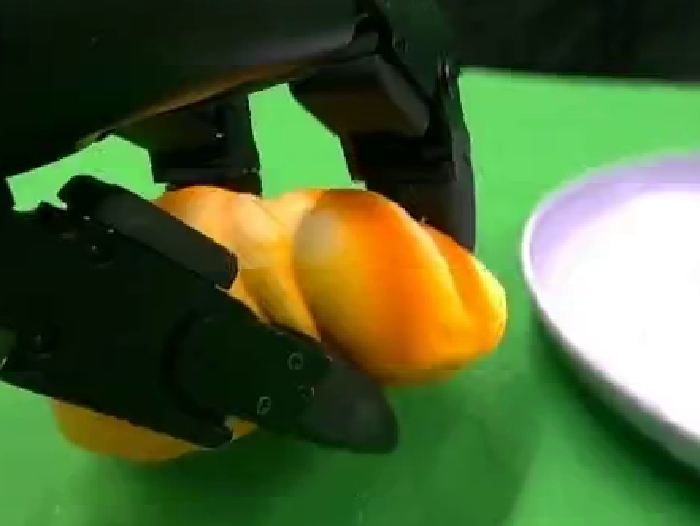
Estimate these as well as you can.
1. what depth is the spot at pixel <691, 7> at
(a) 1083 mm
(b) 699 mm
(b) 699 mm
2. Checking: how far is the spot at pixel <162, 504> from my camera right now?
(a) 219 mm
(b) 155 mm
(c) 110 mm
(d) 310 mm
(b) 155 mm
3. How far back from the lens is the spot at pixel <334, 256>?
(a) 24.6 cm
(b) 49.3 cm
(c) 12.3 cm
(c) 12.3 cm
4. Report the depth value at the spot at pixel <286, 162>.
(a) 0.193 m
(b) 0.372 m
(b) 0.372 m
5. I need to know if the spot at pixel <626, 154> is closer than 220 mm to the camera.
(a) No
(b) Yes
(a) No
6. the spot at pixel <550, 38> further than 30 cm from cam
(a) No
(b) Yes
(b) Yes
